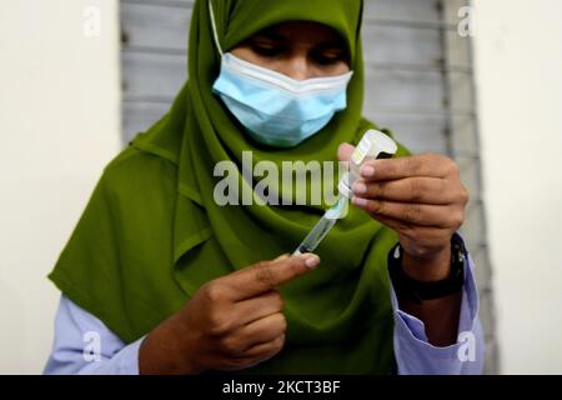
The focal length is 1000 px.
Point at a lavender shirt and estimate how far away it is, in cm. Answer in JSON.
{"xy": [407, 339], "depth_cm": 96.6}
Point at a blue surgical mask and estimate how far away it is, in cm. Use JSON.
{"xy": [279, 101], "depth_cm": 100.8}
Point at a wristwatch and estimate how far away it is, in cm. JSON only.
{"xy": [430, 286], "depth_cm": 93.1}
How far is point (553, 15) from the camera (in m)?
1.345
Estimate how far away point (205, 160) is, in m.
1.048
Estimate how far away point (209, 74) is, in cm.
106.1
